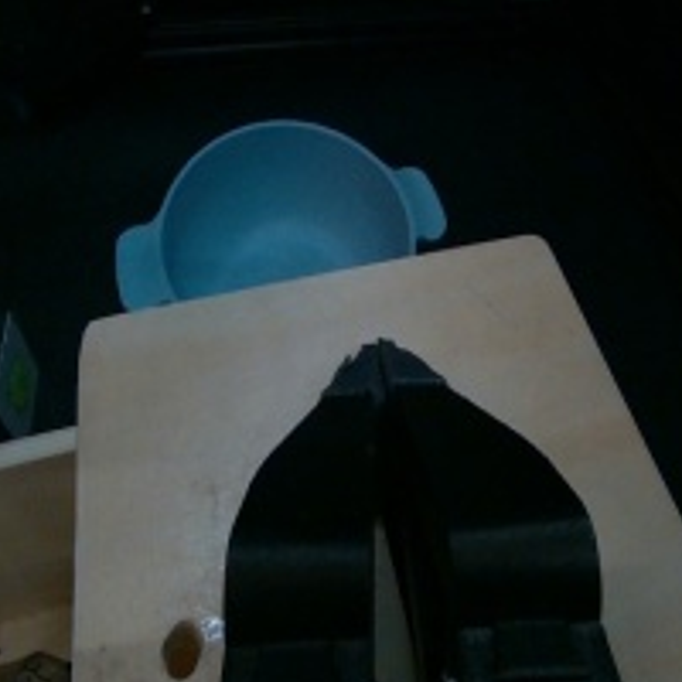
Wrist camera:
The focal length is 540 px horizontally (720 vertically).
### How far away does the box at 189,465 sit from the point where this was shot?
Approximately 13.5 cm.

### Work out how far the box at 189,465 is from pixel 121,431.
That's roughly 1.9 cm.

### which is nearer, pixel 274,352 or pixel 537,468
Looks like pixel 537,468.

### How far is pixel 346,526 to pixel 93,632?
The distance is about 7.3 cm.

